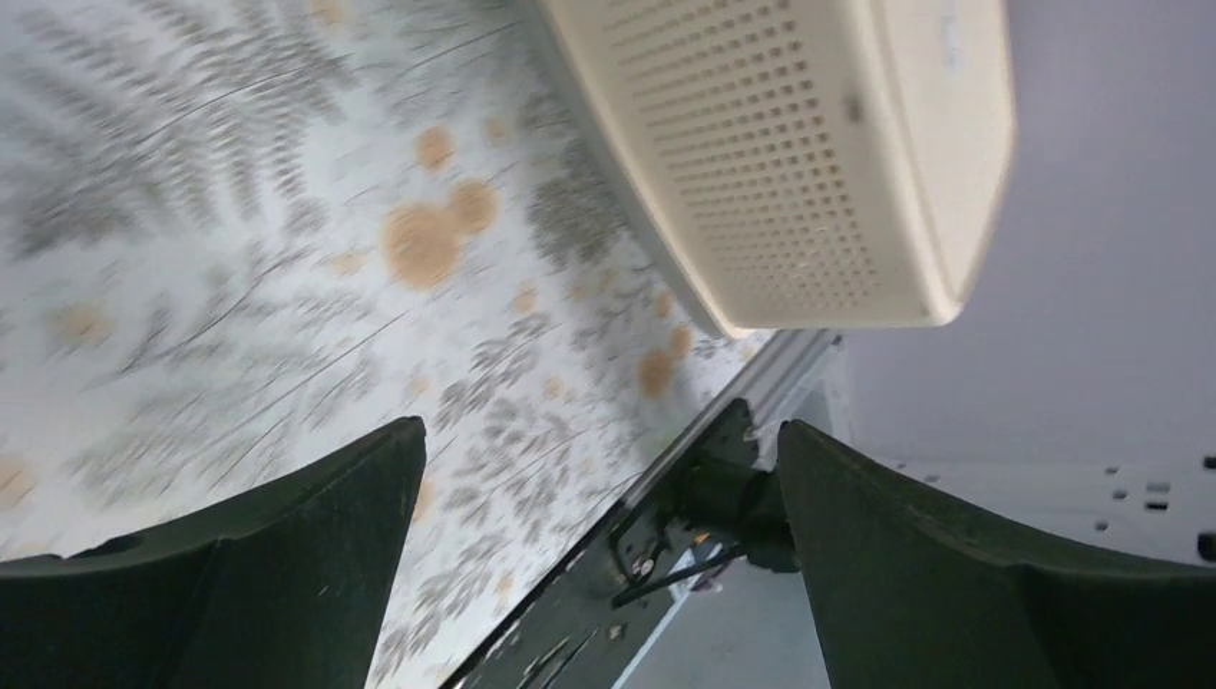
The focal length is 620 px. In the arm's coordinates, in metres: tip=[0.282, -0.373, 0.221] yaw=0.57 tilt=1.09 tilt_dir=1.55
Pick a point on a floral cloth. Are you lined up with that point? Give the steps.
Floral cloth: pixel (323, 254)
Going straight down, the gripper lands at: (286, 375)
Offset right in the picture ≈ 0.018 m
Offset up in the picture ≈ 0.060 m
Picture right, in the arm's axes = (cos(yaw), sin(yaw)) = (cos(0.57), sin(0.57)) = (0.842, 0.540)
Picture up, in the arm's axes = (-sin(yaw), cos(yaw)) = (-0.540, 0.842)
Move = offset right × picture right + offset up × picture up = 0.018 × (0.842, 0.540) + 0.060 × (-0.540, 0.842) = (-0.017, 0.060) m
Target = tip + move = (0.282, -0.373) + (-0.017, 0.060) = (0.265, -0.313) m
Distance to move = √((-0.017)² + 0.060²) = 0.062 m
Lined up (within 0.02 m)? 0.062 ≥ 0.02, so no
